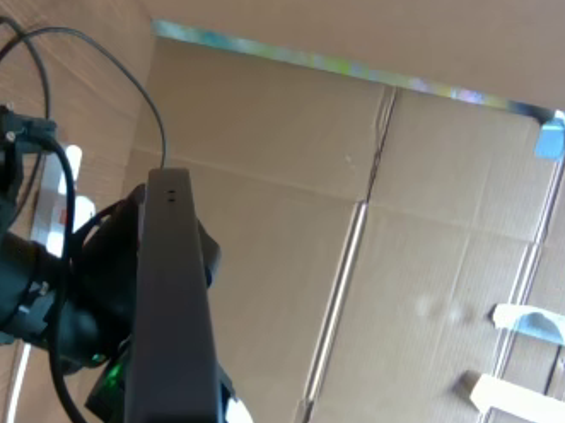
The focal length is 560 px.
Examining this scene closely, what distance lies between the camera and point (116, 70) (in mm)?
824

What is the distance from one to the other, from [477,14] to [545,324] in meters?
0.610

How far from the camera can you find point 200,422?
61mm

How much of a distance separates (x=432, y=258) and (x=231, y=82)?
0.488 meters

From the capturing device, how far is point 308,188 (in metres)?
1.052

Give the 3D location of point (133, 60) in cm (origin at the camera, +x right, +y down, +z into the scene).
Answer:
(-24.9, -25.3, 91.3)

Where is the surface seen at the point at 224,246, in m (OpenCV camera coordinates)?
(-0.112, 0.067, 1.045)

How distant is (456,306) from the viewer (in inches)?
42.00

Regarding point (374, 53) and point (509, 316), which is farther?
point (509, 316)

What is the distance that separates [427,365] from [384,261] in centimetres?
20.7

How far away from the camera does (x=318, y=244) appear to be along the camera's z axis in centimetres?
105.2

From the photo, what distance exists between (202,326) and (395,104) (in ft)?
3.360

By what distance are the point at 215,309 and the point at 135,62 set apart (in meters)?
0.471

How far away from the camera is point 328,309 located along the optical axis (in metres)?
1.054

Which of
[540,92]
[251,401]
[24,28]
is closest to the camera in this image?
[24,28]

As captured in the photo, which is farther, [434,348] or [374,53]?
[434,348]

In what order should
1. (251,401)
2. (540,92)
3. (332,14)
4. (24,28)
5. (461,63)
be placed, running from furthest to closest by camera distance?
1. (251,401)
2. (540,92)
3. (461,63)
4. (332,14)
5. (24,28)

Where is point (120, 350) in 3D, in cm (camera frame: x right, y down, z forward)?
(-10.0, 8.7, 33.0)

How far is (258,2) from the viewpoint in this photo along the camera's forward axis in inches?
31.54

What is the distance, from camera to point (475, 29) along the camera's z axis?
0.761 meters

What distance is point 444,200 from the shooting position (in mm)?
1063

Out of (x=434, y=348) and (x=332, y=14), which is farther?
(x=434, y=348)

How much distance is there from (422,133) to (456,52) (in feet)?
0.756
